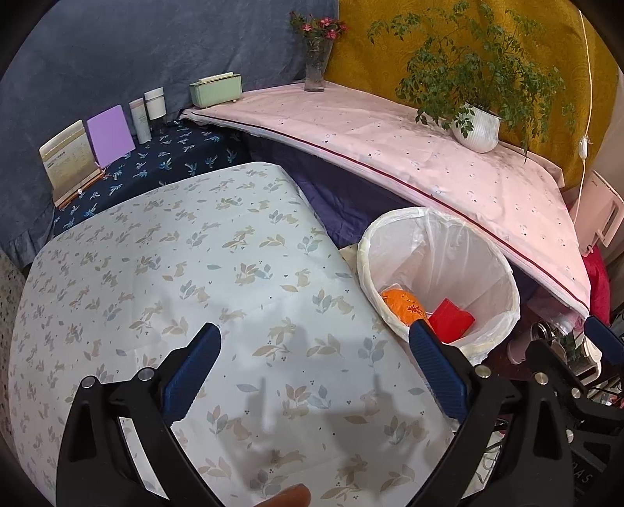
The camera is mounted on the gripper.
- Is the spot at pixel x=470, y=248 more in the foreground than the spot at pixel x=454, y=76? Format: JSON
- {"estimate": true}
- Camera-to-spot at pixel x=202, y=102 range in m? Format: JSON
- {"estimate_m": 0.698}
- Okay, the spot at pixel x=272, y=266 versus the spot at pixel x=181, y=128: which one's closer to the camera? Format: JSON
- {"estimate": "spot at pixel x=272, y=266"}
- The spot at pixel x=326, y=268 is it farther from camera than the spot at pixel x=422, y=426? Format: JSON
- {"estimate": true}
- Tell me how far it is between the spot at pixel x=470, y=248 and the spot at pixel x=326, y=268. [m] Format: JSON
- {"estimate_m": 0.264}
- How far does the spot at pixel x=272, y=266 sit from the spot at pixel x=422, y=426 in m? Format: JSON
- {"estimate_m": 0.243}
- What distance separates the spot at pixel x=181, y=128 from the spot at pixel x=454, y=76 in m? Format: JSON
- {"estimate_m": 1.013}
